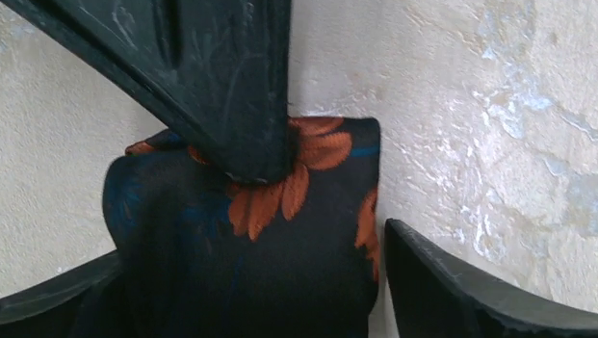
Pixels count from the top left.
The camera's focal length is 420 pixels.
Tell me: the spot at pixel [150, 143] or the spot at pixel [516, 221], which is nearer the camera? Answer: the spot at pixel [150, 143]
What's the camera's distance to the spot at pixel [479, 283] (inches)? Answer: roughly 3.4 inches
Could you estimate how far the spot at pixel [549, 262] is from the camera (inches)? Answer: roughly 6.2 inches
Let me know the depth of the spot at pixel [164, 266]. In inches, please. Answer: roughly 3.8 inches
